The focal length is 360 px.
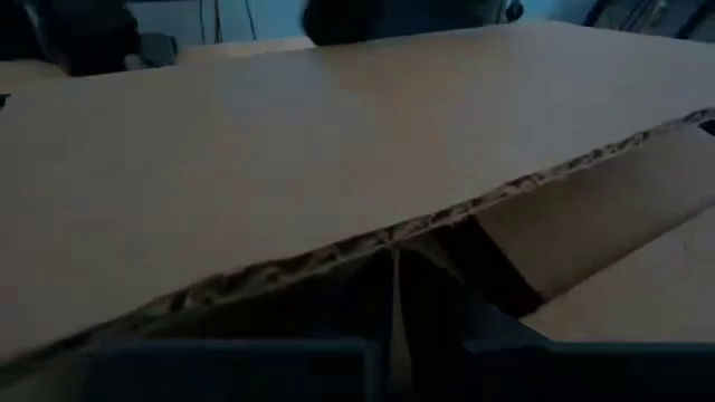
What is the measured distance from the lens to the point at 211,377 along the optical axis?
3.3 cm

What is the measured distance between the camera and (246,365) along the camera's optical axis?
33 millimetres

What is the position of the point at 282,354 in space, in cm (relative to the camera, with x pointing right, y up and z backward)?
(-0.7, -1.4, -3.3)

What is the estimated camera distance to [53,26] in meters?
0.35

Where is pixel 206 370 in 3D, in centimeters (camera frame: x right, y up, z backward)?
(-1.4, -1.5, -3.3)

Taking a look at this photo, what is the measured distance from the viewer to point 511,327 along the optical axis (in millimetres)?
61

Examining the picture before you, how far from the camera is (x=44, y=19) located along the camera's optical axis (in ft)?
1.16

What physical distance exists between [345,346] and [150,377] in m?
0.02

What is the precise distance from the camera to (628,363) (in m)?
0.03

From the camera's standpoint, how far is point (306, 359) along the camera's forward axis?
0.109 ft

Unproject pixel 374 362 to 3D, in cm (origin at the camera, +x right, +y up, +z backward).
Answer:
(0.1, -1.5, -3.3)

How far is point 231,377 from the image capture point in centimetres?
3.3

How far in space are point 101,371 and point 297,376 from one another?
0.02m

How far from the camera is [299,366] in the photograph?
0.03 m
